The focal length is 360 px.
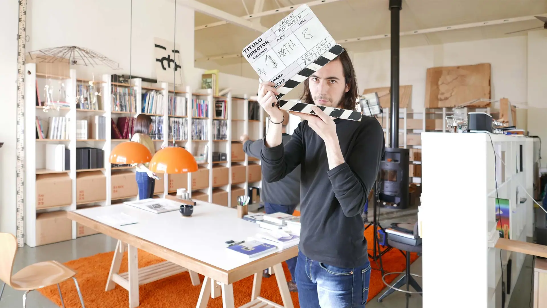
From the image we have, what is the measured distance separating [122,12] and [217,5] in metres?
1.99

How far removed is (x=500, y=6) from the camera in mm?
6594

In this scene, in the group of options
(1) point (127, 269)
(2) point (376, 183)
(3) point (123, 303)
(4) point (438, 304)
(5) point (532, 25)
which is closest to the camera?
(4) point (438, 304)

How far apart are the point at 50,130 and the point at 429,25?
734cm

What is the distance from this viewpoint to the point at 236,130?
742 centimetres

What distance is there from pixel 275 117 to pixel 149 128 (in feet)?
11.5

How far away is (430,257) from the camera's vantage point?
2201 mm

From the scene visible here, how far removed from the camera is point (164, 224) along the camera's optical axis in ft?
9.39

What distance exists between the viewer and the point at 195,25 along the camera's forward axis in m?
7.77

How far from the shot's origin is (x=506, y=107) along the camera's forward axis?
238 inches

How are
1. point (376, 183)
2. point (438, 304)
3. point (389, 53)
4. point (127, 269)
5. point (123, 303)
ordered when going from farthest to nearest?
point (389, 53), point (376, 183), point (127, 269), point (123, 303), point (438, 304)

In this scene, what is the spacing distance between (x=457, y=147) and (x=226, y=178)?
5.18 m

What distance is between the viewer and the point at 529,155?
4.57m

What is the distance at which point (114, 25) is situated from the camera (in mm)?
5375

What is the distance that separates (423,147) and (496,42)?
7.60m

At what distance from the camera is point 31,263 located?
389 centimetres

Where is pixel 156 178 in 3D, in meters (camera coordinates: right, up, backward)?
(-1.30, -0.27, -3.97)

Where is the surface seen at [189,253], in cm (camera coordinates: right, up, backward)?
(-51, -59, -214)

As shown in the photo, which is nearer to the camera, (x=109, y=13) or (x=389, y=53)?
(x=109, y=13)

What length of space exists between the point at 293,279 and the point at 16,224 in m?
3.64

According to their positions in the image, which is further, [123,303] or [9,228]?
[9,228]

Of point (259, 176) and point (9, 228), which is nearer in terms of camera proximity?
point (9, 228)

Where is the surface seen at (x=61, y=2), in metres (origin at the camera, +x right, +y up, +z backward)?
(-2.87, 2.06, -4.82)
